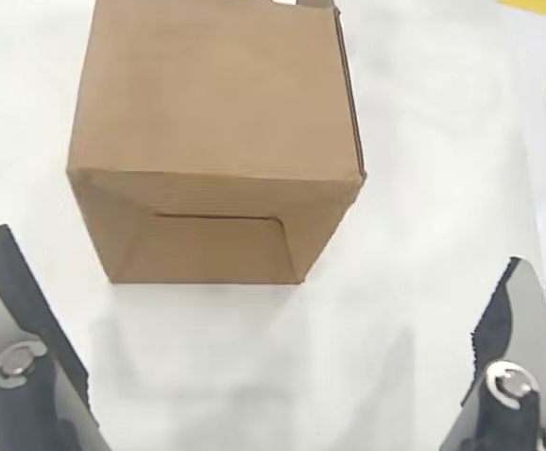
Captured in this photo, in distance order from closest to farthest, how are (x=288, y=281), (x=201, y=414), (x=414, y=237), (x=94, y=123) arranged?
(x=94, y=123)
(x=201, y=414)
(x=288, y=281)
(x=414, y=237)

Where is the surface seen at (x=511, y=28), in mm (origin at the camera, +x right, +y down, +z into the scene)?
(692, -570, 1301)

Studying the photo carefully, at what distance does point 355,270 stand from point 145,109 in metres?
0.129

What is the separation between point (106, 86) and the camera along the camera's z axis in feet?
0.358

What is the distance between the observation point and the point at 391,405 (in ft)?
0.586

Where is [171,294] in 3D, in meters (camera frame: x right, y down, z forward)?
(-0.041, 0.028, 0.184)

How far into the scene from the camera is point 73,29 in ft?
0.811

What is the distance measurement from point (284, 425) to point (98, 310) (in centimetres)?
8.5

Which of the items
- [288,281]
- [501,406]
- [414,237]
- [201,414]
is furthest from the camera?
[414,237]

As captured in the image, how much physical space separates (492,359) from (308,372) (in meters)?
0.096

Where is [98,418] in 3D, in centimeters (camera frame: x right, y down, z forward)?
(-6.2, 6.8, 15.7)

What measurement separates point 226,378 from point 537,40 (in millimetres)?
1489

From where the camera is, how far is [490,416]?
78 millimetres

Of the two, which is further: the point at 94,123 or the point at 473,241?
the point at 473,241

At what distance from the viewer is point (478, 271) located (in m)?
0.218

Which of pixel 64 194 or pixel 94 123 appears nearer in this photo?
pixel 94 123

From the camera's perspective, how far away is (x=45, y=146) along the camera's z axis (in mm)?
209

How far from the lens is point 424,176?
24.1 centimetres

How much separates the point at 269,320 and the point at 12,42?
0.652ft

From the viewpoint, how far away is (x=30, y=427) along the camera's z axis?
2.57 inches

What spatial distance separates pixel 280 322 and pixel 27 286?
4.43 inches

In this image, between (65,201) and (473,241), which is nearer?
(65,201)

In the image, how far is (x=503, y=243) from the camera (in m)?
0.229
